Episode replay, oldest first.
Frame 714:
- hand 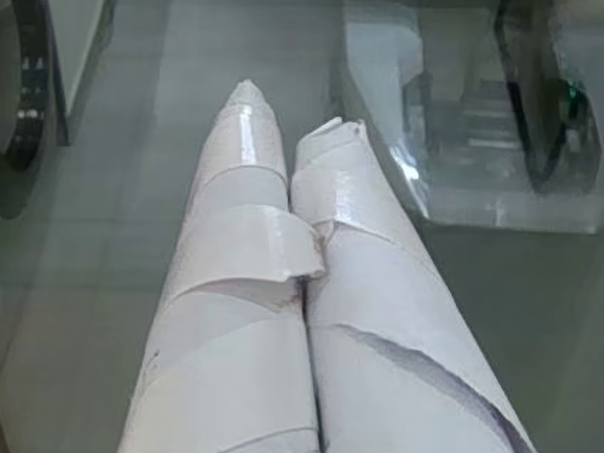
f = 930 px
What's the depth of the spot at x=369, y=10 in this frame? Approx. 0.733 m
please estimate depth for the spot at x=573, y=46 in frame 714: Approx. 0.754 m
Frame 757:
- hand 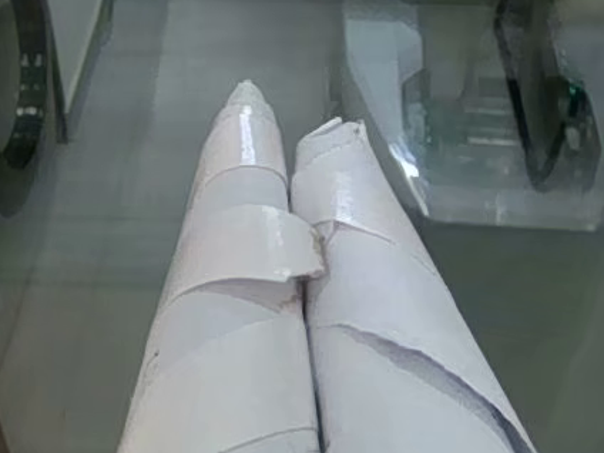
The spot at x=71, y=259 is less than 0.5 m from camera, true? No
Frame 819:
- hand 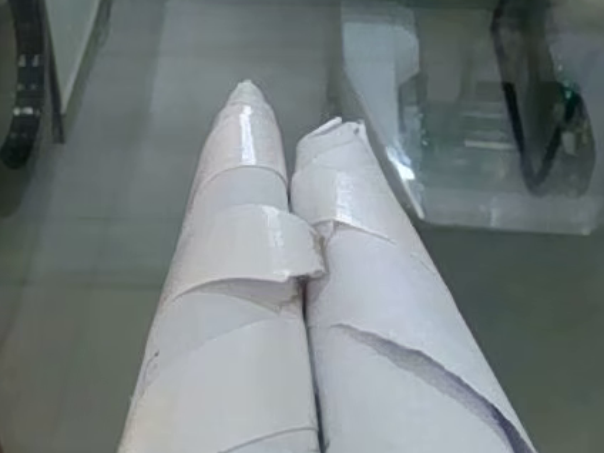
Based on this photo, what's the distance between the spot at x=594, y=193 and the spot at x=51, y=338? Approx. 0.583 m
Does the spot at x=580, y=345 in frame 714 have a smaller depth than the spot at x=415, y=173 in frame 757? No
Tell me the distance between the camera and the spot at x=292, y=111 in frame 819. Approx. 0.798 m
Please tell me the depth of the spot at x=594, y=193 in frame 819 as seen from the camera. Approx. 0.857 m
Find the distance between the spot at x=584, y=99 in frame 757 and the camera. Approx. 0.789 m
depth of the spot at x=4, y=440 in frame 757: Approx. 1.160 m
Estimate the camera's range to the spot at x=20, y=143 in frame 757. Approx. 0.827 m
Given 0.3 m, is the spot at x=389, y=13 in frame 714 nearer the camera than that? No
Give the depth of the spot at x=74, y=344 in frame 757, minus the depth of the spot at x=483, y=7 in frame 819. 0.295 m
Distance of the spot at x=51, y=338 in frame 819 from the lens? Approx. 1.022 m
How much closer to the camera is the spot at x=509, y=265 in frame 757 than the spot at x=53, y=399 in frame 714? 0.172 m
